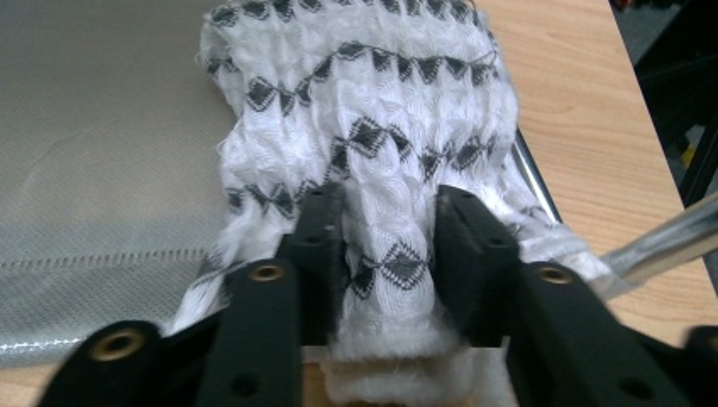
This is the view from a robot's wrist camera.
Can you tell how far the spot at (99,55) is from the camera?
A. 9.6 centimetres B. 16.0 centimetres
B.
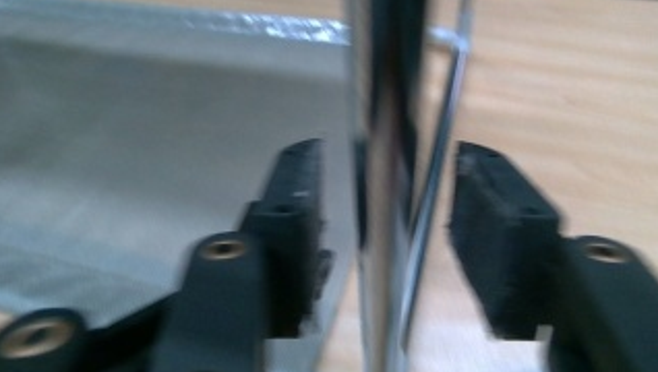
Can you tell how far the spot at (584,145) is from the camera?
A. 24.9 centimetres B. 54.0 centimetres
A.
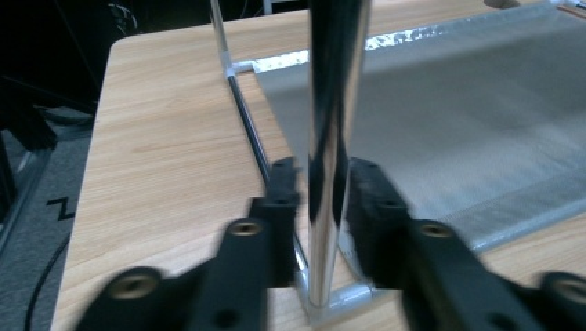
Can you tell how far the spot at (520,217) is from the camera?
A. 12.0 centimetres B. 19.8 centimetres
B.
